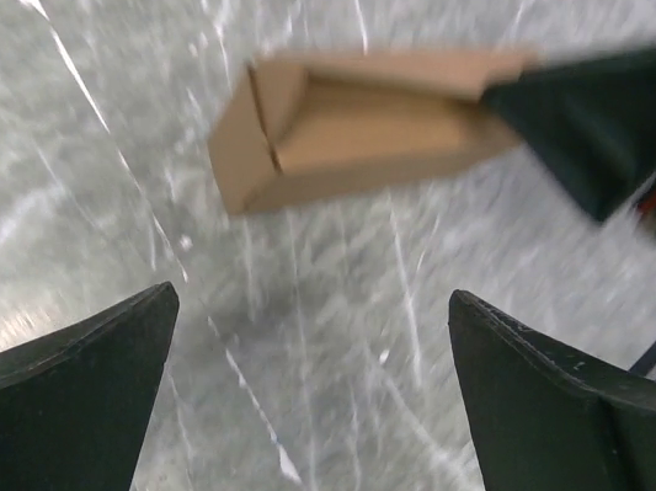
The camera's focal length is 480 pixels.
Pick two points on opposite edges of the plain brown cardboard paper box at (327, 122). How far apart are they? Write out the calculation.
Physical span: about 14.9 cm
Edges: (208, 146), (480, 93)
Span in pixels = sqrt((480 - 208)^2 + (146 - 93)^2) = 277 px
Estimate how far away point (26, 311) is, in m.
0.236
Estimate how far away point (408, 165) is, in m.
0.269
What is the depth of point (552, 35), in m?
0.441
